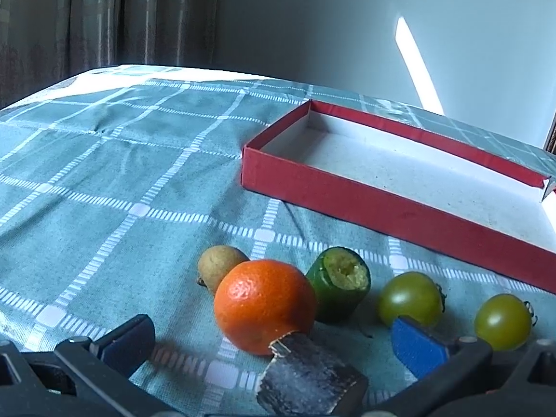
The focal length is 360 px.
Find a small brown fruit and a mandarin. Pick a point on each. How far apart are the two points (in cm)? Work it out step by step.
Small brown fruit: at (218, 259), depth ≈ 17.4 cm
Mandarin: at (264, 300), depth ≈ 14.0 cm
Gap in the image plane ≈ 2.7 cm
Depth gap = 17.4 - 14.0 = 3.4 cm
Total distance = √(gap in the image plane² + depth gap²) = √(2.7² + 3.4²) = 4.3 cm
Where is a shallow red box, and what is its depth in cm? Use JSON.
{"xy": [387, 176], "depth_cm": 32.8}
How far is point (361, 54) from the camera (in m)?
1.055
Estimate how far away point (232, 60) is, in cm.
123.2
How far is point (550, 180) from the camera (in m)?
0.336
